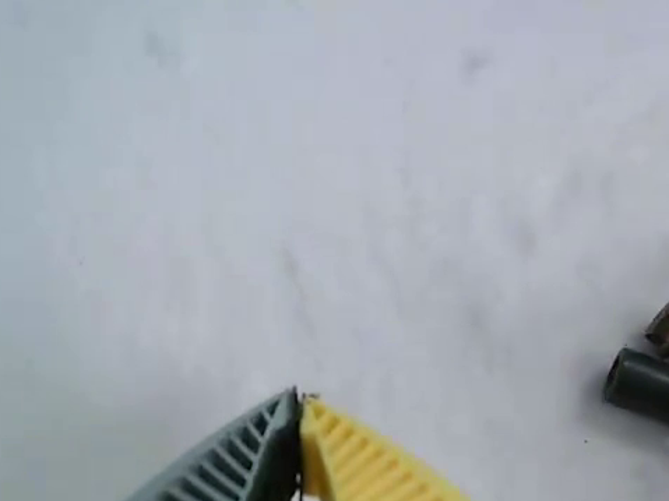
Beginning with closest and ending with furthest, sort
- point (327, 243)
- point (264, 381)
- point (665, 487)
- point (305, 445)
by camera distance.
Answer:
point (305, 445) → point (665, 487) → point (264, 381) → point (327, 243)

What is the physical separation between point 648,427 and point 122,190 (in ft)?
0.700

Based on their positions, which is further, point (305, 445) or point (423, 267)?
point (423, 267)

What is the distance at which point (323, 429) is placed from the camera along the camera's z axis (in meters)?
0.109

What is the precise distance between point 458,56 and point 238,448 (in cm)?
21.4

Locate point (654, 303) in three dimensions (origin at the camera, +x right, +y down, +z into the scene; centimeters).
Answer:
(10.6, 1.8, 20.8)

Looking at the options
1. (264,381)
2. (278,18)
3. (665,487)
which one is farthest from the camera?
(278,18)

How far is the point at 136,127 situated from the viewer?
280 millimetres

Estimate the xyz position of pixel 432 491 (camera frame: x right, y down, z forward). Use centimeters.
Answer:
(1.4, 3.6, 9.2)

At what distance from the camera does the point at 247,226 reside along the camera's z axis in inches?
9.71

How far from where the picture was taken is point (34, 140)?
0.285 metres

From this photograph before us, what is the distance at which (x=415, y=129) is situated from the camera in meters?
0.256

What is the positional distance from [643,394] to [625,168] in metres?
0.091

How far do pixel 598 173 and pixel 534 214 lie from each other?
0.096 feet

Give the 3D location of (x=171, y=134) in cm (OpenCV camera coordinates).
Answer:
(-7.0, -5.0, 27.4)

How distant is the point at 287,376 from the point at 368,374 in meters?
0.028

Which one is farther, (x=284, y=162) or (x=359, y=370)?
(x=284, y=162)

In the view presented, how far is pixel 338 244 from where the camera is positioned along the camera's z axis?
9.32 inches

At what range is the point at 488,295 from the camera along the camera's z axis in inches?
8.60

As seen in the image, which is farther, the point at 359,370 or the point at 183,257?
the point at 183,257

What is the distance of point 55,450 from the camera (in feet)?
0.706

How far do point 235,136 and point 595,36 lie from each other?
0.509 feet

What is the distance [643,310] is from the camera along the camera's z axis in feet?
0.681
